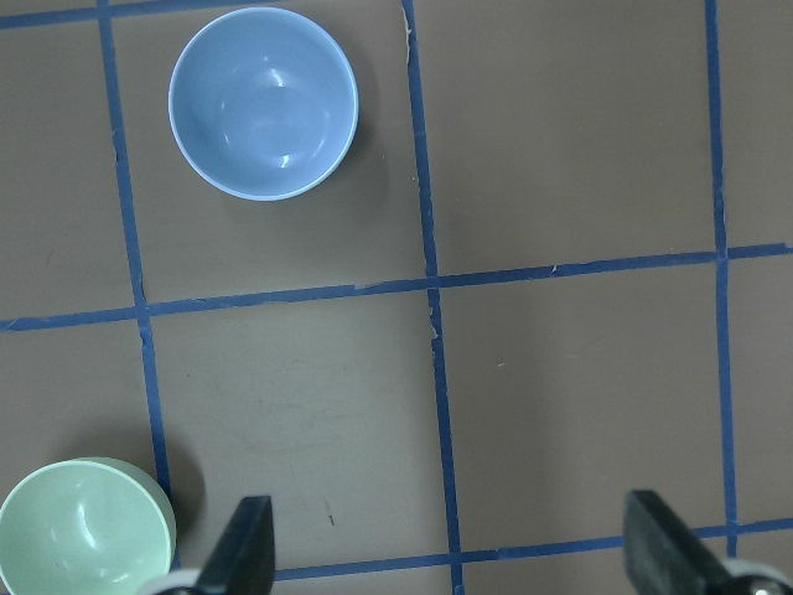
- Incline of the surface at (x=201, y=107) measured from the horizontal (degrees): 63
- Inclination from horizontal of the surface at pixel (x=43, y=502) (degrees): 62
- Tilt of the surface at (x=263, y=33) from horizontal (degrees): 64
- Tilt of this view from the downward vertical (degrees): 4
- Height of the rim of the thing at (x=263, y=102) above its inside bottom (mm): 48
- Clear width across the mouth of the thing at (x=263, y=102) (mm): 128
